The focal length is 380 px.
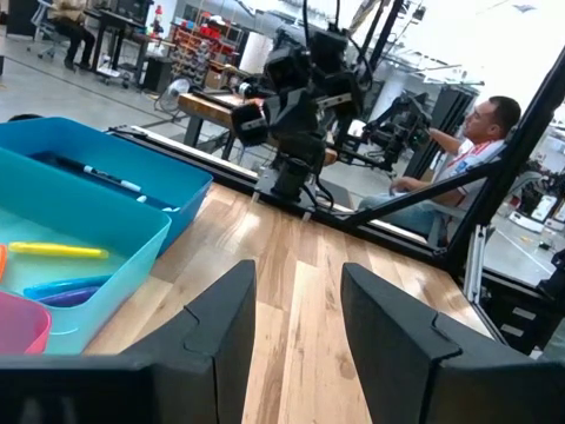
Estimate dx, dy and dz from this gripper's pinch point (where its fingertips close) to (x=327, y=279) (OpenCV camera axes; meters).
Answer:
(0.058, 0.078, 0.447)

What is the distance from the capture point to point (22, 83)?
3591mm

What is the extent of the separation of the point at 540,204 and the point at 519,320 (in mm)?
3841

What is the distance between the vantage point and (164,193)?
0.579m

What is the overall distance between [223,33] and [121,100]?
1372 millimetres

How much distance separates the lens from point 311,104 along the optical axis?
0.523 metres

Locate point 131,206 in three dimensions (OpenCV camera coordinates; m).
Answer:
(-0.159, -0.006, 0.396)

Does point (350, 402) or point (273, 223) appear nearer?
point (350, 402)

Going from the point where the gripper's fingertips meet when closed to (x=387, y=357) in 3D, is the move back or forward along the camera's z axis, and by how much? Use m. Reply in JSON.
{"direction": "back", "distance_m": 0.032}

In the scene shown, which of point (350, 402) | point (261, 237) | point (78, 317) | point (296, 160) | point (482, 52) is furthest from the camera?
point (482, 52)

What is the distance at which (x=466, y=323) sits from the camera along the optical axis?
59.6 centimetres

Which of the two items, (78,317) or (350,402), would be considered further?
(350,402)

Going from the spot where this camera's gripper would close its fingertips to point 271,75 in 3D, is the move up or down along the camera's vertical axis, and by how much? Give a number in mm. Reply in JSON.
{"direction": "up", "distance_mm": 215}

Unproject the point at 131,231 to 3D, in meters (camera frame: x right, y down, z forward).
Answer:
(-0.162, 0.021, 0.404)

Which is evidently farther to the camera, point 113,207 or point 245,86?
point 245,86

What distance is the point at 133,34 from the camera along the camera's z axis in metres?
4.464

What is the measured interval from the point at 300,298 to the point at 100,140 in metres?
0.377

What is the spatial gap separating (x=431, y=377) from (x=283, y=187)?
69.7 centimetres

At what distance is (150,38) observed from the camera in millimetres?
4406

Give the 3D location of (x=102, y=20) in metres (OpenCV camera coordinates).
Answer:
(-2.108, -2.244, 4.396)

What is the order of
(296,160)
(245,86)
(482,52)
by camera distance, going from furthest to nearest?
1. (482,52)
2. (245,86)
3. (296,160)

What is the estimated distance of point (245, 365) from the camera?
0.276ft

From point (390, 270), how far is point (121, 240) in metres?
0.459

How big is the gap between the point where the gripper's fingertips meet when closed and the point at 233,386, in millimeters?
43

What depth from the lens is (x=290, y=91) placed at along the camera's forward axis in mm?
547

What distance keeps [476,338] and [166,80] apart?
16.255 feet

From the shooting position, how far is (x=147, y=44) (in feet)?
14.593
